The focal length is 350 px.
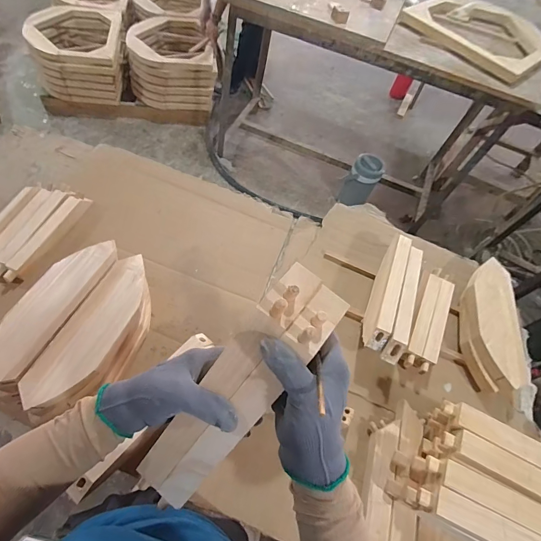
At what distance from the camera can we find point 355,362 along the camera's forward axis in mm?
792

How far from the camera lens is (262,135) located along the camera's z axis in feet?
7.75

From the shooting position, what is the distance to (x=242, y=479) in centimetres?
61.5

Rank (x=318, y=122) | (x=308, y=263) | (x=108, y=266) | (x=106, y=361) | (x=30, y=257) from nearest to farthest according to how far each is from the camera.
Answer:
1. (x=106, y=361)
2. (x=108, y=266)
3. (x=30, y=257)
4. (x=308, y=263)
5. (x=318, y=122)

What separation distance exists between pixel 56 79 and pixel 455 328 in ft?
8.25

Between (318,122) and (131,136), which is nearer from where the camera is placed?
(131,136)

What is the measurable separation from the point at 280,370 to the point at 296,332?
3.5cm

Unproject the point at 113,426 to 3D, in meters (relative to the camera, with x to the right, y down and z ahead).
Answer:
(-0.154, 0.154, 0.318)

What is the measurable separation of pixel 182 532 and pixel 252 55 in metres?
2.80

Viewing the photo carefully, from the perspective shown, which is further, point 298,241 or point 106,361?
point 298,241

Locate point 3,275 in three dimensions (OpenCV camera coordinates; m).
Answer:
(-0.593, 0.010, 0.713)

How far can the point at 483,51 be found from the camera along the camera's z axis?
1.59 metres

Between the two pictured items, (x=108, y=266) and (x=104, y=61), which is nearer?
(x=108, y=266)

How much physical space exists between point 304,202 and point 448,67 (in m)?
0.86

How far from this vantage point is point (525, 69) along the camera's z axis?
1508 mm

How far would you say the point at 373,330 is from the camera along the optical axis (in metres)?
0.73

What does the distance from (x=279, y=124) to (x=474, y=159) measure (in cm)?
128.6

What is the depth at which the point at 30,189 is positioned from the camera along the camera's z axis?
835mm

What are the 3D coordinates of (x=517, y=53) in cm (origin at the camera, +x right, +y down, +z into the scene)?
(105.8, -93.2, 172.9)

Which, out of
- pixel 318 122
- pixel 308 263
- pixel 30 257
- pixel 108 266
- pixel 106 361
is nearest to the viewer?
pixel 106 361

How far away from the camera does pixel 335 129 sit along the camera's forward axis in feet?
8.37

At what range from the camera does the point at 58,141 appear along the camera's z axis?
101.7cm

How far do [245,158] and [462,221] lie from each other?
1.34 m
